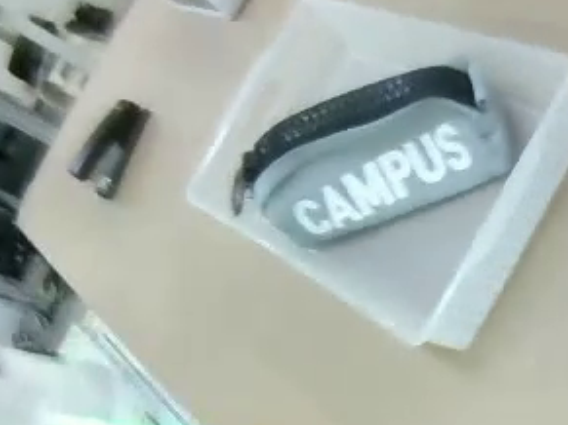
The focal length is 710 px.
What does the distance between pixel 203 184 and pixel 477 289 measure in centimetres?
27.4

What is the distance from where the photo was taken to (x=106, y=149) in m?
0.830

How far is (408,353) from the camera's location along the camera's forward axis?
20.12 inches

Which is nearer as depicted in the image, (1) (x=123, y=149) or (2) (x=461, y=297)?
(2) (x=461, y=297)

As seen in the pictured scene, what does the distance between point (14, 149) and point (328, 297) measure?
2399 mm

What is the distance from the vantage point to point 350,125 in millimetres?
530

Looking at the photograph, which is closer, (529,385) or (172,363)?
(529,385)

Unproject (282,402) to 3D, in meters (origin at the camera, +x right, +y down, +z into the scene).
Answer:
(-0.002, 0.157, 0.571)

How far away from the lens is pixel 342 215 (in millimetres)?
560

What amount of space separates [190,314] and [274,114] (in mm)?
210

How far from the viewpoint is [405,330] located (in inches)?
17.10

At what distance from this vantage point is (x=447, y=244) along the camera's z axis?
522 mm

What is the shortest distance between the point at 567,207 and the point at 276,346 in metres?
0.269

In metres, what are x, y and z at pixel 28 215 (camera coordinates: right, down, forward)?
(-0.371, -0.001, 0.982)

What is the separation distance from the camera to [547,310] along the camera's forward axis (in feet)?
1.482

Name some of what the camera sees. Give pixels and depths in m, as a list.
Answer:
- basket [514, 225]: 0.453 m

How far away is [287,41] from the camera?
62.7cm

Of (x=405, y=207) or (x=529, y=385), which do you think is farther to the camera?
(x=405, y=207)
